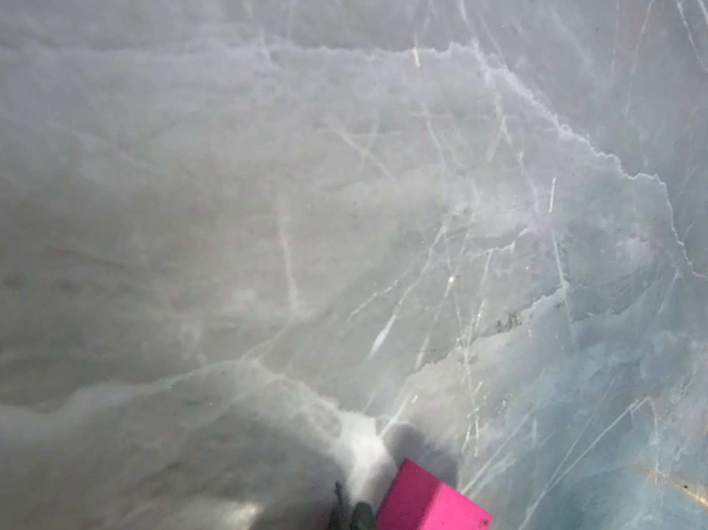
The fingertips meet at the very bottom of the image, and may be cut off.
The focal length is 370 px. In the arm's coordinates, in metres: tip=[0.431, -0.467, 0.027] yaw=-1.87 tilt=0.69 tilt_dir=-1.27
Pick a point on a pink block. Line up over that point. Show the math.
Pink block: pixel (434, 528)
Spot straight below the gripper: (343, 513)
Gap right in the picture ≈ 0.020 m
Gap up in the picture ≈ -0.005 m
Picture right, in the arm's axes = (cos(yaw), sin(yaw)) = (cos(-1.87), sin(-1.87)) = (-0.295, -0.956)
Picture up, in the arm's axes = (-sin(yaw), cos(yaw)) = (0.956, -0.295)
Move = gap right * picture right + gap up * picture up = 0.020 * (-0.295, -0.956) + (-0.005) * (0.956, -0.295) = (-0.011, -0.018) m
Goal = tip + move = (0.431, -0.467) + (-0.011, -0.018) = (0.420, -0.485) m
Distance to move = sqrt((-0.011)^2 + (-0.018)^2) = 0.021 m
Lined up before the move (within 0.02 m)? 0.021 >= 0.02, so no
